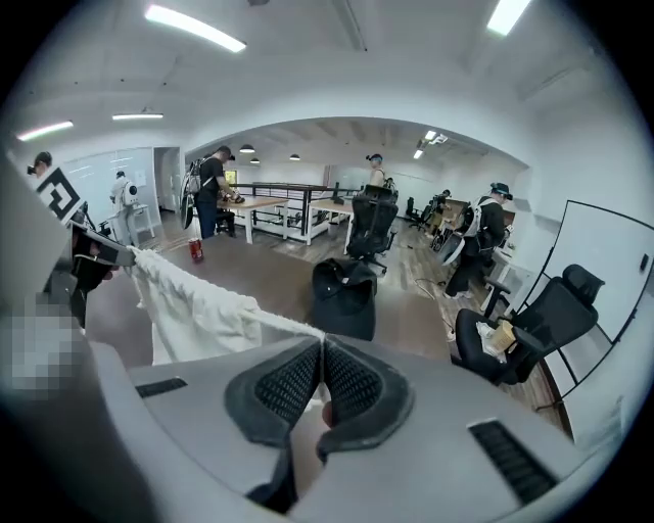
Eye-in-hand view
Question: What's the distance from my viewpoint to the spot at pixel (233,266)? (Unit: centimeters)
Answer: 56.9 centimeters

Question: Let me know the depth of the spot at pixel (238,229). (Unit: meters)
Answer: 3.225 meters

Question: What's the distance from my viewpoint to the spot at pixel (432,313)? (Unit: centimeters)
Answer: 44.4 centimeters

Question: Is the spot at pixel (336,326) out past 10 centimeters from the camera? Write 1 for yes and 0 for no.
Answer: 1

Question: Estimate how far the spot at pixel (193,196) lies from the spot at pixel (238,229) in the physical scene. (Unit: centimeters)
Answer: 164.6 centimeters

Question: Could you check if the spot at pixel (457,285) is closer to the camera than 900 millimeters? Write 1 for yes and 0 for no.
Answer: 0

